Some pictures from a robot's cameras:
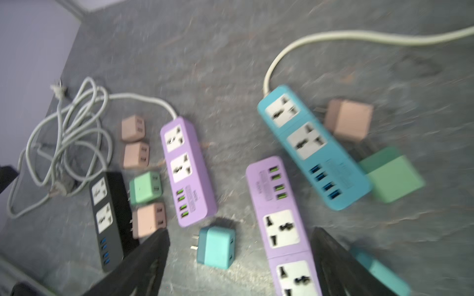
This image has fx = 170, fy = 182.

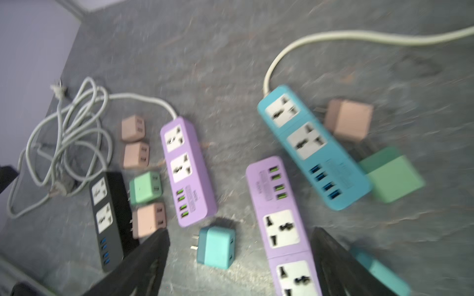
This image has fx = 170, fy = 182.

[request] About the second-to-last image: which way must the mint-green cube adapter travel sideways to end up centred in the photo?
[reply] right
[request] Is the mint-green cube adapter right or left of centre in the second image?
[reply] left
